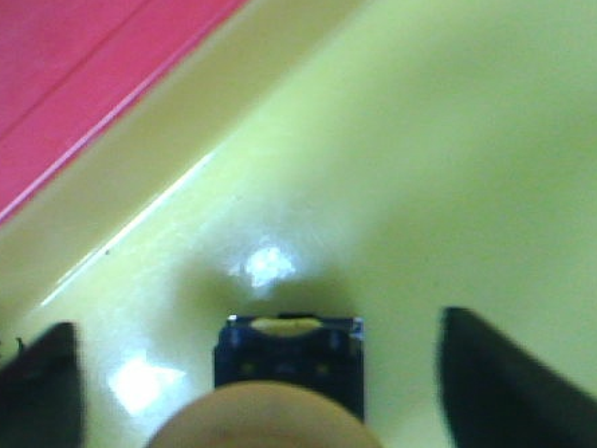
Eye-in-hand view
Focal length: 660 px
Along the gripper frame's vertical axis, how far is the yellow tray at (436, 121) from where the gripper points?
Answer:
Up 32 millimetres
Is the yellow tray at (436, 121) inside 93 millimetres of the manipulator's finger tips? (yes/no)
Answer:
Yes
